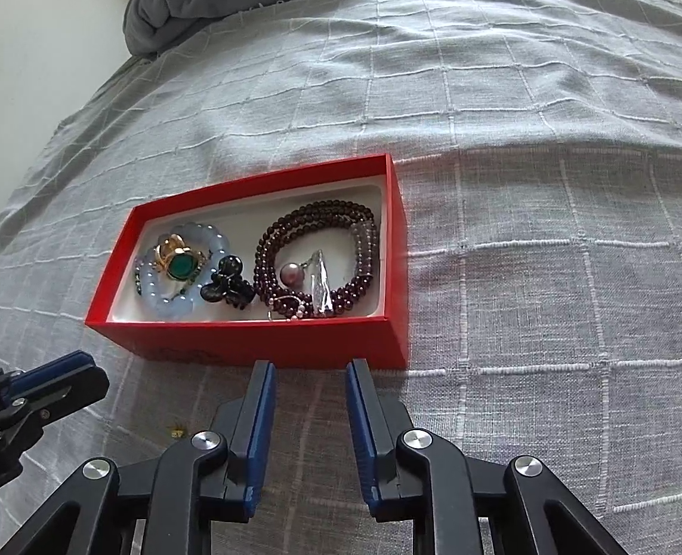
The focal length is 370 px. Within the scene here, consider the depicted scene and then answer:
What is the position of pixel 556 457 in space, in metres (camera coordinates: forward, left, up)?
(0.129, -0.097, -0.079)

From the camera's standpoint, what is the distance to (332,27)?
427mm

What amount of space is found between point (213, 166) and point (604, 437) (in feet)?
1.150

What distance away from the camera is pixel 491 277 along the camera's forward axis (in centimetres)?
18.6

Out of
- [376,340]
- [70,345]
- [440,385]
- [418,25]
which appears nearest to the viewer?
[376,340]

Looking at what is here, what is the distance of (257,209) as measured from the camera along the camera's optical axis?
20.4 cm

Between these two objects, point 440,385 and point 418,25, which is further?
point 418,25

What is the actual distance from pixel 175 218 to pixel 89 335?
0.135m

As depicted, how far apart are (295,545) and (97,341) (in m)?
0.217

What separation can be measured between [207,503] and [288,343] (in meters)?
0.098

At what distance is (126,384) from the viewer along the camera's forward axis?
0.216 metres

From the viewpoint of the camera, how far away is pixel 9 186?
3.015ft

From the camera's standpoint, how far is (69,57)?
41.72 inches

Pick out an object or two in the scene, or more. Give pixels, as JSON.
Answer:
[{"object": "coiled dark red bead strand", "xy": [346, 221]}]

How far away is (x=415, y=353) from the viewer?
7.04 inches

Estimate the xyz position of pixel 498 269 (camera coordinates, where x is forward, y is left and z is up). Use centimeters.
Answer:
(18.6, -8.5, 0.4)

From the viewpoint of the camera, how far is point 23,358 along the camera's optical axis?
0.271 metres

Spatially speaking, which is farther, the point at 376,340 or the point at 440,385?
the point at 440,385
